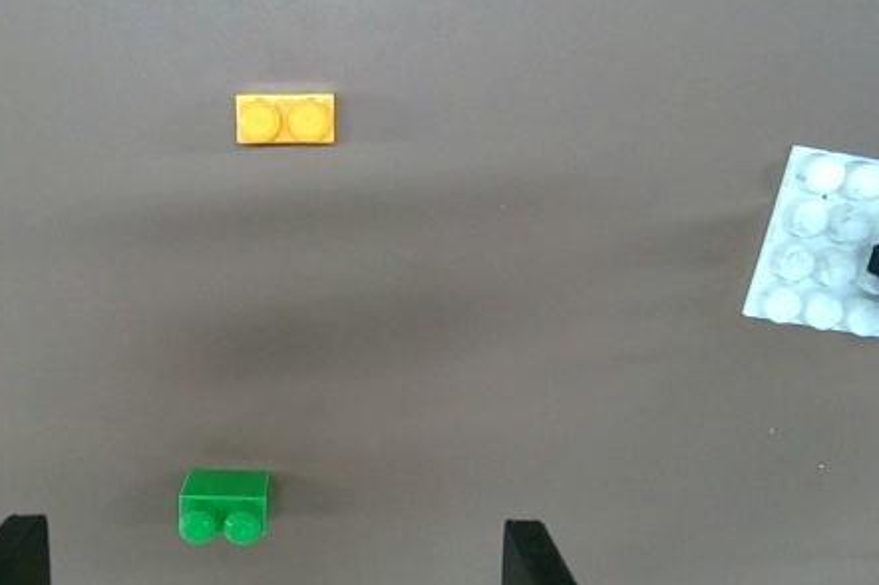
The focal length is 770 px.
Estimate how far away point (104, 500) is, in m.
0.595
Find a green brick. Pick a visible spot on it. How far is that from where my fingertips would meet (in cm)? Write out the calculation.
Where the fingertips would meet: at (280, 537), depth ≈ 16.4 cm
Green brick: at (223, 500), depth ≈ 55.5 cm
Ahead = object depth - fingertip depth = 55.5 - 16.4 = 39.1 cm
Right of the fingertips ≈ -6.5 cm
Down from the fingertips ≈ 12.2 cm
Total distance = √(ahead² + right² + down²) = √(39.1² + (-6.5)² + 12.2²) = 41.5 cm
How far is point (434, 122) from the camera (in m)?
0.528
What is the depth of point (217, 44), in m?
0.514
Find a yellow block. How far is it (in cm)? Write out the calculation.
Location: (271, 118)
Edge pixels: (237, 119), (333, 119)
Apparent span = 333 - 237 = 96 px
True span ≈ 6.0 cm
Depth = focal length · true span / apparent span = 770 · 6.0 / 96 = 48.1 cm
